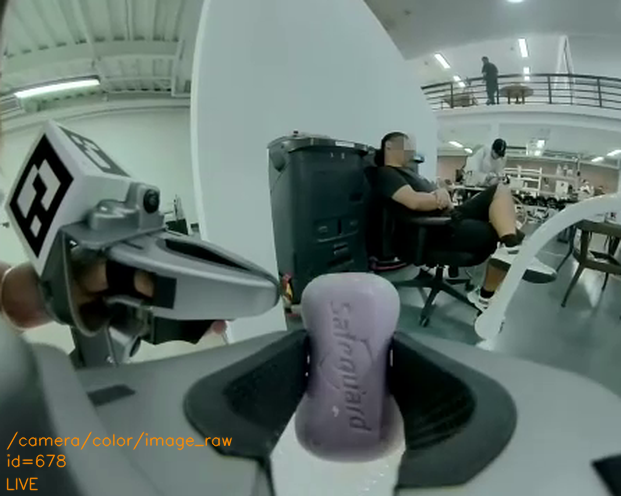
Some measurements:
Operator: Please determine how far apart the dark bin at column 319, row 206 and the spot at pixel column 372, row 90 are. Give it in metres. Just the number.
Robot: 1.741
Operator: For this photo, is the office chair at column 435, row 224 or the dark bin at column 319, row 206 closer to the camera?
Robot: office chair
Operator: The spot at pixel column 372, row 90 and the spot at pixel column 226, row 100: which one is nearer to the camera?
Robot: spot at pixel column 226, row 100
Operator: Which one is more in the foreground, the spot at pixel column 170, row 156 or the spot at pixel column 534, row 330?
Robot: spot at pixel column 534, row 330
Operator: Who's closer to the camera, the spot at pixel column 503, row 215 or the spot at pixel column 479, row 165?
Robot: spot at pixel column 503, row 215
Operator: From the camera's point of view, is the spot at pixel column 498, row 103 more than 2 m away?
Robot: yep
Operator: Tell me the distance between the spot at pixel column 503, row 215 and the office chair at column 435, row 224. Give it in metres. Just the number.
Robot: 0.349
